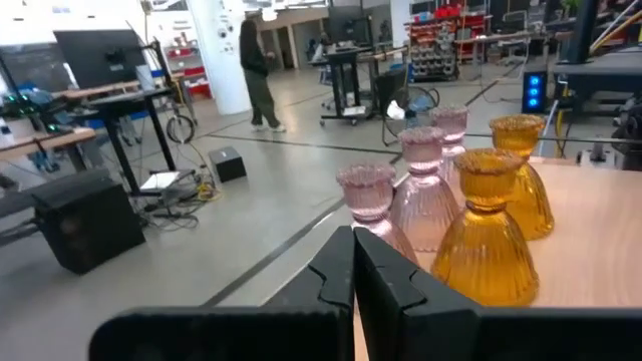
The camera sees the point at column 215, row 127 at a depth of 5.06m.
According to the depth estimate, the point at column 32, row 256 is 2.35m from the camera.
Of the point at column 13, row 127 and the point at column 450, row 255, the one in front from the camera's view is the point at column 450, row 255.
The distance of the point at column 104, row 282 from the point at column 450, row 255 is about 2.30m.
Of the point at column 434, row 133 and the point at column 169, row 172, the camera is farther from the point at column 169, row 172.
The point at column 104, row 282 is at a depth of 1.95m.
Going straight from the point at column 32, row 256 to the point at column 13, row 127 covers 0.93m.
